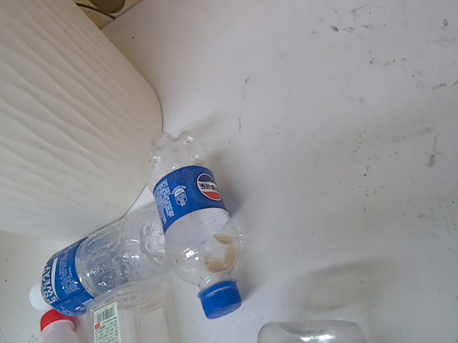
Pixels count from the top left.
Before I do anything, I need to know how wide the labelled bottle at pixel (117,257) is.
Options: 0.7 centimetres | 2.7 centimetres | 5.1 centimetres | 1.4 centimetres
5.1 centimetres
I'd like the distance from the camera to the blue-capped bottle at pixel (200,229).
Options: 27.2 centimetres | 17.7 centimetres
27.2 centimetres
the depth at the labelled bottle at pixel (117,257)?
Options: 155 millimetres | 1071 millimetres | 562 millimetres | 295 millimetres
295 millimetres
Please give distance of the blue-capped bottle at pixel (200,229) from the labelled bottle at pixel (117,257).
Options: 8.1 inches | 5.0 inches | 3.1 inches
3.1 inches
